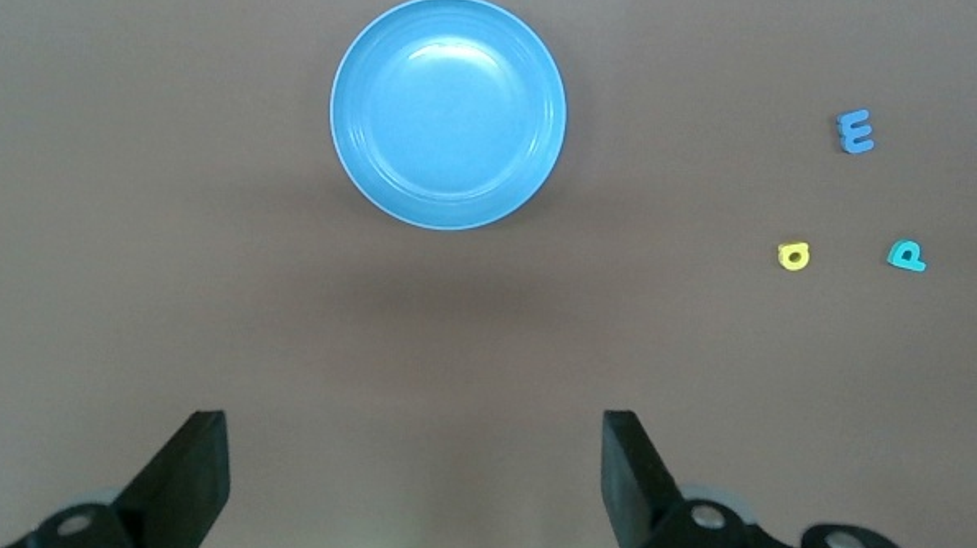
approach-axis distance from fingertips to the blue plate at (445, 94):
39.3 cm.
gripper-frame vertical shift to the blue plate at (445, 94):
Up: 10.5 cm.
